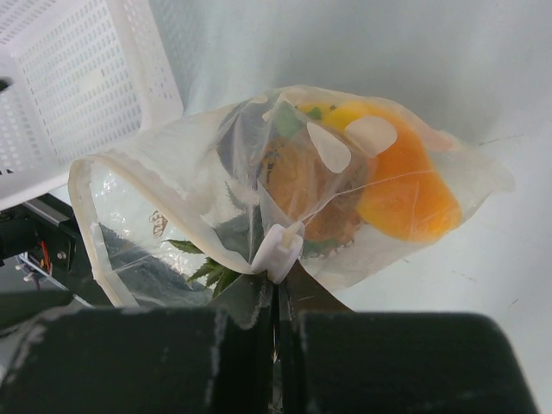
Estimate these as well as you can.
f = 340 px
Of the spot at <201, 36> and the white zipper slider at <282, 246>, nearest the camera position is the white zipper slider at <282, 246>.
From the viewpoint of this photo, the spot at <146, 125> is 328 millimeters away.
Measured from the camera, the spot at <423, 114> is 324 millimeters away.
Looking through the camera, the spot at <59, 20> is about 455 millimeters away.
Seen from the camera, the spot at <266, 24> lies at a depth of 362 millimeters.
